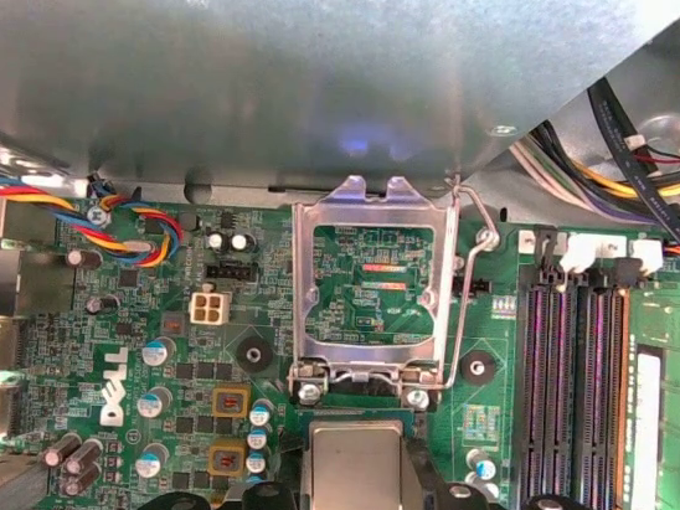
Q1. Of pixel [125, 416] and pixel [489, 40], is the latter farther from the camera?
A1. nope

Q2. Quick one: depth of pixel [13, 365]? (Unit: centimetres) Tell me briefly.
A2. Estimated at 15.5 cm.

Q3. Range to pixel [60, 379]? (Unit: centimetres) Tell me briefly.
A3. Depth: 16.0 cm.

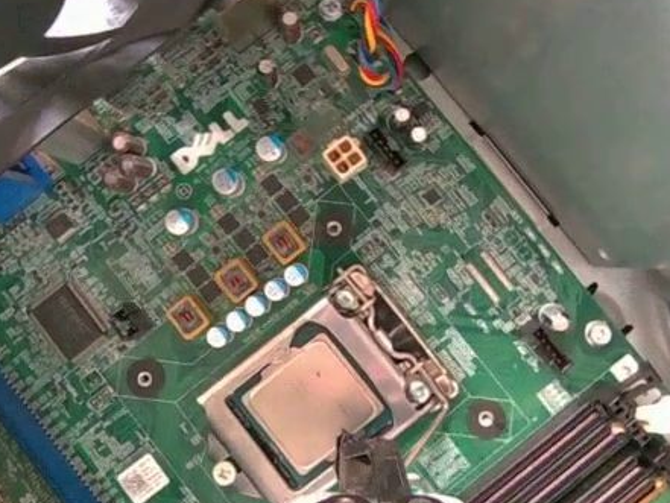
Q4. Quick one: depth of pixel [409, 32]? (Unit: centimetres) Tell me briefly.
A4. Estimated at 18.8 cm.

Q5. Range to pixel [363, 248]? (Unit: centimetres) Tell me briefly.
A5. Depth: 18.7 cm.

